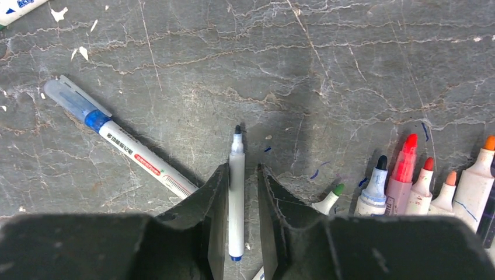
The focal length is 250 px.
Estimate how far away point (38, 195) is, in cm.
17.9
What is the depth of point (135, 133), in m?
0.158
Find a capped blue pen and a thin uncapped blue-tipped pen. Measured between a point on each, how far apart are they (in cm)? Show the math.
Capped blue pen: pixel (126, 146), depth: about 14.9 cm
Thin uncapped blue-tipped pen: pixel (236, 175), depth: about 14.8 cm
Offset across the image: about 6.7 cm
Depth offset = 14.9 - 14.8 = 0.1 cm
Total distance = sqrt(offset across the image^2 + depth offset^2) = sqrt(6.7^2 + 0.1^2) = 6.7 cm
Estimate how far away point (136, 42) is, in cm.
14.5
